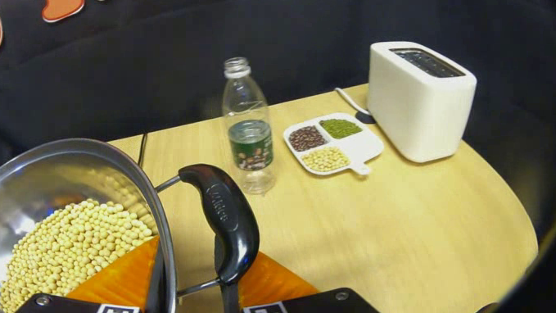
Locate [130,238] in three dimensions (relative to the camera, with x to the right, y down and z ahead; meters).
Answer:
(-0.110, 0.079, 0.177)

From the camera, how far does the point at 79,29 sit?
0.374 meters

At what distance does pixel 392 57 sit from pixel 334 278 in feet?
1.266

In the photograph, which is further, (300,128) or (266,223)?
(300,128)

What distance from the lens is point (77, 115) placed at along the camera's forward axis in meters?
0.504

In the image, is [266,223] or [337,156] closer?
[266,223]

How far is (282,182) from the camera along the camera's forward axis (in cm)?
42.8

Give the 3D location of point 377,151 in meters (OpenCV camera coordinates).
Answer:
(0.178, -0.005, 0.443)

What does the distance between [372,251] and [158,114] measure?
1.902ft

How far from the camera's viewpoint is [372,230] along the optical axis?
1.117 feet

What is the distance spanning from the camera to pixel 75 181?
7.48 inches

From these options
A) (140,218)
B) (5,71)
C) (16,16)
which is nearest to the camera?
(140,218)

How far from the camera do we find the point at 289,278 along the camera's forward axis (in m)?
0.106

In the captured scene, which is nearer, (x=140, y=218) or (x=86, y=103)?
(x=140, y=218)

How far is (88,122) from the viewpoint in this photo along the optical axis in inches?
20.89

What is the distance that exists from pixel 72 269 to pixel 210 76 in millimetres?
554

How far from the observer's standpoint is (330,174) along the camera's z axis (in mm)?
432

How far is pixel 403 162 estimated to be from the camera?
17.21 inches

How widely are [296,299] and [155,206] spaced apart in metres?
0.088

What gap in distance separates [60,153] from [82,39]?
0.424 m

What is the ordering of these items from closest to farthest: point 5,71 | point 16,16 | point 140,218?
point 140,218, point 16,16, point 5,71

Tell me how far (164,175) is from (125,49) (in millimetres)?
334

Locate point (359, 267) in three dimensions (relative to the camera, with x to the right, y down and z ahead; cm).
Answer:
(11.6, 15.8, 29.8)
